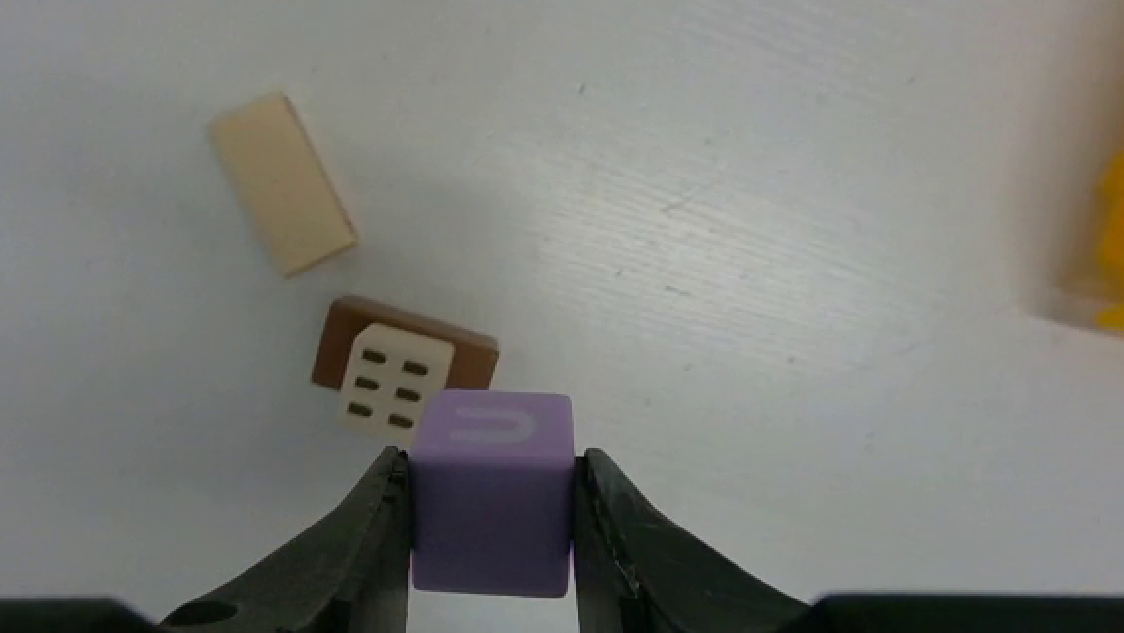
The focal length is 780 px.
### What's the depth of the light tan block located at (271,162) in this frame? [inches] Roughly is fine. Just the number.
11

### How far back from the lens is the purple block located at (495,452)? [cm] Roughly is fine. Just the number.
13

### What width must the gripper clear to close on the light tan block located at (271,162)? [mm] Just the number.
30

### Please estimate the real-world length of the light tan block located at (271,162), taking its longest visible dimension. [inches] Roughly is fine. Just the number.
2

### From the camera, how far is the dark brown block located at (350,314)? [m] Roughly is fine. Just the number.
0.26

